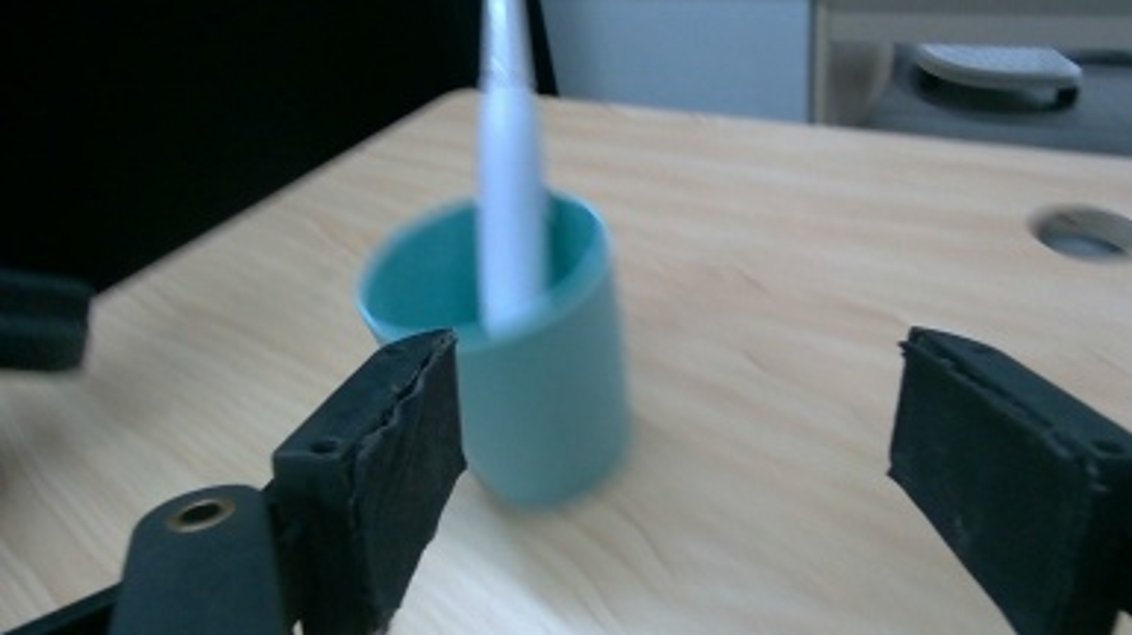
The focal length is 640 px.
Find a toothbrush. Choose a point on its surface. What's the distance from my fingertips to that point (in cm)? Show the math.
Where the fingertips would meet: pixel (672, 363), depth ≈ 11.2 cm
Toothbrush: pixel (513, 198), depth ≈ 21.5 cm
Forward = object depth − fingertip depth = 21.5 − 11.2 = 10.3 cm
Right of the fingertips ≈ -4.5 cm
Down from the fingertips ≈ -4.9 cm
Straight-line distance = √(forward² + right² + down²) = √(10.3² + (-4.5)² + (-4.9)²) = 12.3 cm
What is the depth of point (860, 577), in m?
0.215
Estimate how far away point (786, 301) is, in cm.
32.5
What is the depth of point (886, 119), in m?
1.706
